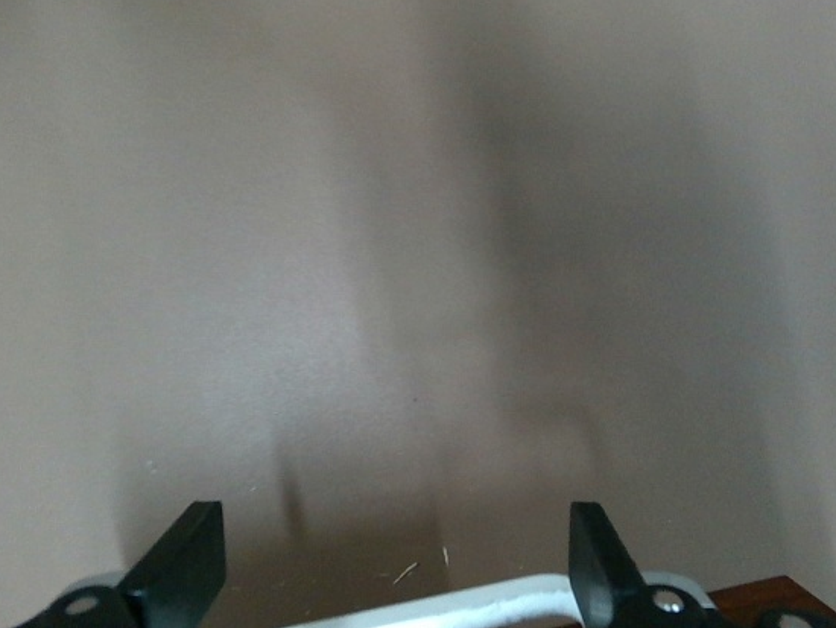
Along the approach direction, how far is the handle at (400, 624) past the fingertips (cm)? Answer in JSON. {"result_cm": 0.9}
Follow the gripper's pointing line: does it get within 2.3 centimeters of the handle at (400, 624)? Answer in JSON. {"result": false}
